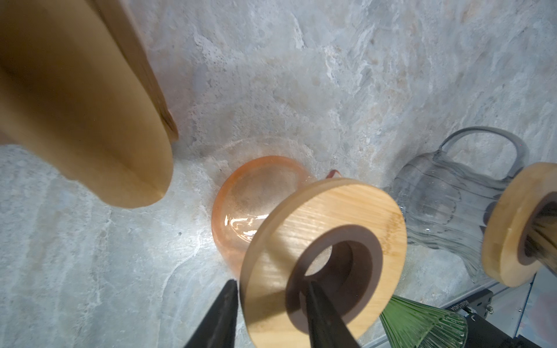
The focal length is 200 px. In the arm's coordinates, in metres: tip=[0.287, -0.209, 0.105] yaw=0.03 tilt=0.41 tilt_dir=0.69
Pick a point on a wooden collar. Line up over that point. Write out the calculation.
Wooden collar: pixel (325, 241)
Where the gripper would land: (272, 291)
Error right in the picture ~ 0.024 m
Error up in the picture ~ 0.023 m
Picture right, in the arm's axes = (cos(yaw), sin(yaw)) = (cos(0.03), sin(0.03)) = (1.000, 0.030)
Picture up, in the arm's axes = (-sin(yaw), cos(yaw)) = (-0.030, 1.000)
Move = error right * picture right + error up * picture up = 0.024 * (1.000, 0.030) + 0.023 * (-0.030, 1.000) = (0.023, 0.024) m
Goal = tip + move = (0.287, -0.209) + (0.023, 0.024) = (0.310, -0.185) m
Length of the move = sqrt(0.023**2 + 0.024**2) = 0.033 m
Lined up before moving (within 0.02 m)? 0.033 >= 0.02, so no
